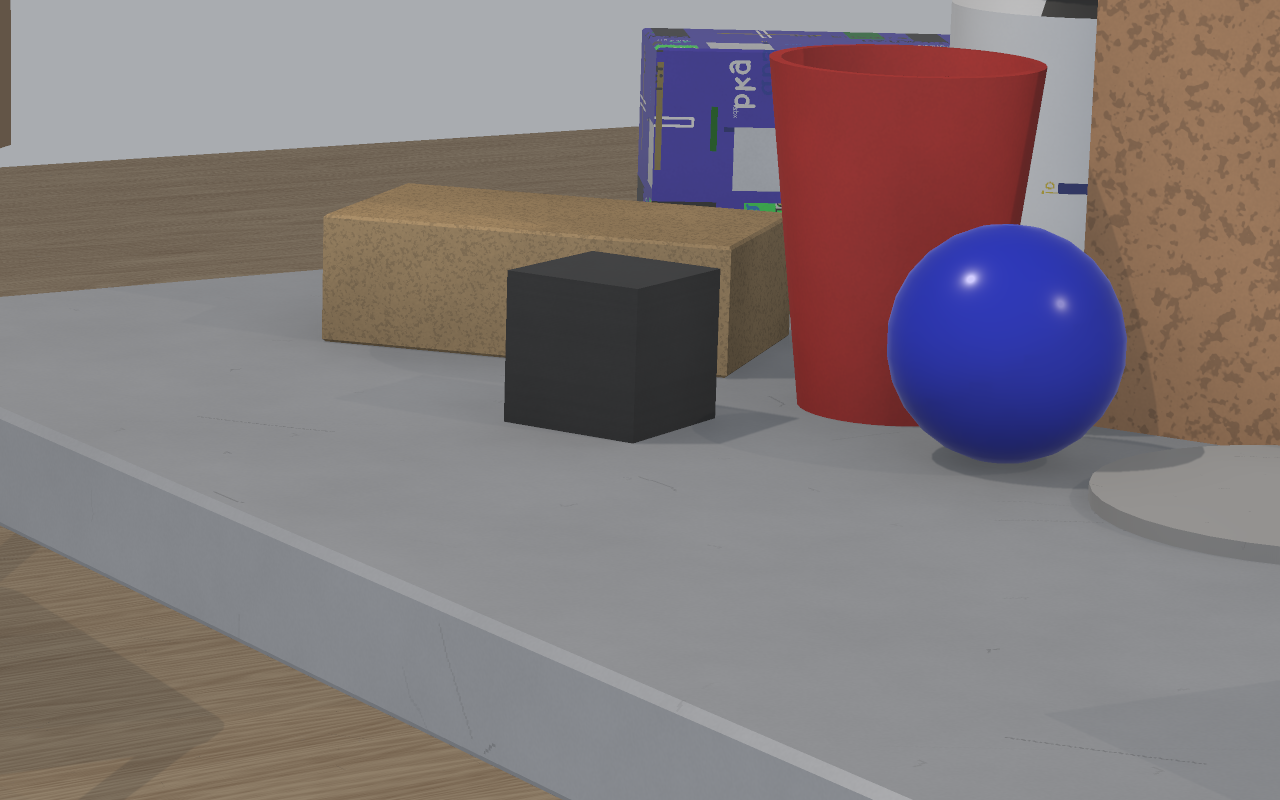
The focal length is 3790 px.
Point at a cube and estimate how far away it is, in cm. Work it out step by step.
Position in the image: (611, 345)
Opposite edges: (506, 343), (717, 351)
Size in the image = √((717 - 506)² + (351 - 343)²) = 211 px
Real size ≈ 5.3 cm
Distance from the camera = focal length × real size / size in the image = 3790 × 5.3 / 211 = 95.2 cm
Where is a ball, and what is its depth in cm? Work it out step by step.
Position in the image: (1006, 343)
Opposite edges: (887, 344), (1126, 344)
Size in the image = 1126 - 887 = 239 px
Real size ≈ 5.6 cm
Distance from the camera = focal length × real size / size in the image = 3790 × 5.6 / 239 = 88.8 cm
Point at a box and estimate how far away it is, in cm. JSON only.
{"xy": [469, 239], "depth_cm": 100.3}
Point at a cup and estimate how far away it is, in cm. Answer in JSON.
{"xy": [886, 193], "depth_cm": 91.9}
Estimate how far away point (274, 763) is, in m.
2.890
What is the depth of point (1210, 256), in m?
0.921
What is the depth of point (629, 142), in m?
6.261
